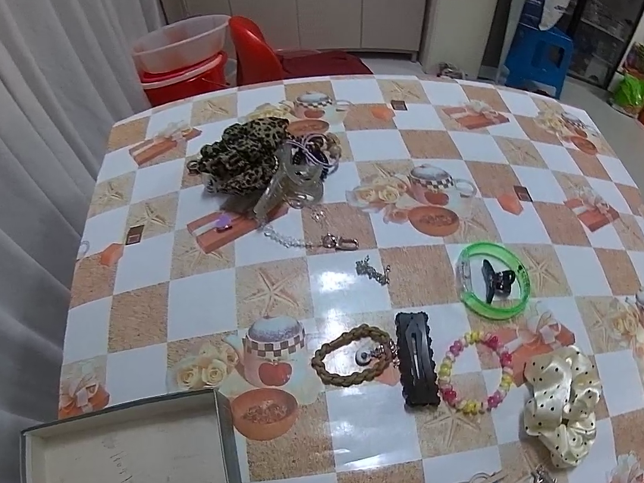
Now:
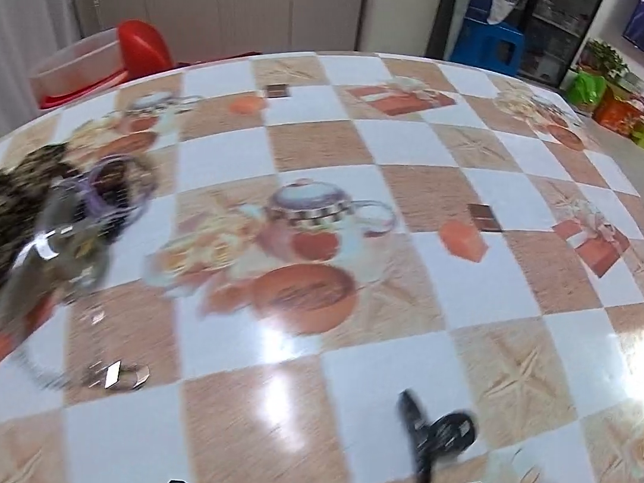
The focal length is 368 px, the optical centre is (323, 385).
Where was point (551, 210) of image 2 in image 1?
[564, 192]
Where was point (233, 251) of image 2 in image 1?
[395, 195]
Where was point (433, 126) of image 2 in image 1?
[494, 137]
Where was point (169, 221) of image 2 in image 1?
[356, 175]
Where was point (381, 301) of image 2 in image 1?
[470, 227]
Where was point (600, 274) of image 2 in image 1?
[592, 230]
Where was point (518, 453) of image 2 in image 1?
[539, 302]
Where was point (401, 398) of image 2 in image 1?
[483, 263]
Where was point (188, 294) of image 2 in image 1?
[375, 212]
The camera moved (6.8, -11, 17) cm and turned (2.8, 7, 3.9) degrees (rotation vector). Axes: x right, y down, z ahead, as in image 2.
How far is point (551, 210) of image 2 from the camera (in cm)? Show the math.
Same point in image 1: (564, 192)
Lens distortion: too large to triangulate
Depth by eye ≈ 22.0 cm
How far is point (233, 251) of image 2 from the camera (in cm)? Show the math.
Same point in image 1: (395, 195)
Lens distortion: too large to triangulate
Depth by eye ≈ 18.4 cm
